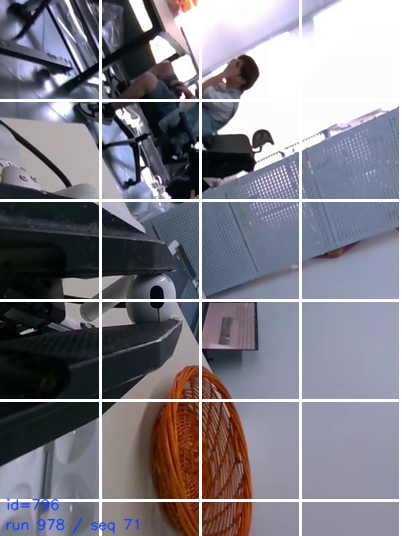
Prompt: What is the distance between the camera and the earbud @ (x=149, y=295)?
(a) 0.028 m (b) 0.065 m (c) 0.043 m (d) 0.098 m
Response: d

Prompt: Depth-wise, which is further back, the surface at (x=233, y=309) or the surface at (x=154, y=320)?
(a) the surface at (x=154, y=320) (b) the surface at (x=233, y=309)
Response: b

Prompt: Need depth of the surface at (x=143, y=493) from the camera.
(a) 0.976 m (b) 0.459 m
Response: b

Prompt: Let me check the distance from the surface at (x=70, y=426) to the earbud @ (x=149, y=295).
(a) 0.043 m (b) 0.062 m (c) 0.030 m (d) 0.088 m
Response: a

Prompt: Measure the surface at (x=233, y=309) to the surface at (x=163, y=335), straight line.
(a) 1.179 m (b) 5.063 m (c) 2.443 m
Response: a

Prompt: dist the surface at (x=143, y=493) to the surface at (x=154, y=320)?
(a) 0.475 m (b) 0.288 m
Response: a

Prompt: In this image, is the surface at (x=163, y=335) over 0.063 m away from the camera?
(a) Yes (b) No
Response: a

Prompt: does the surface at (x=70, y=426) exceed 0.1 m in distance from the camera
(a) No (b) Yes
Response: a

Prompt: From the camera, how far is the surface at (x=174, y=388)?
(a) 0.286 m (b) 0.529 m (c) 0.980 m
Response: b

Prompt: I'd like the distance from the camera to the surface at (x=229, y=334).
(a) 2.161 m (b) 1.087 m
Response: b

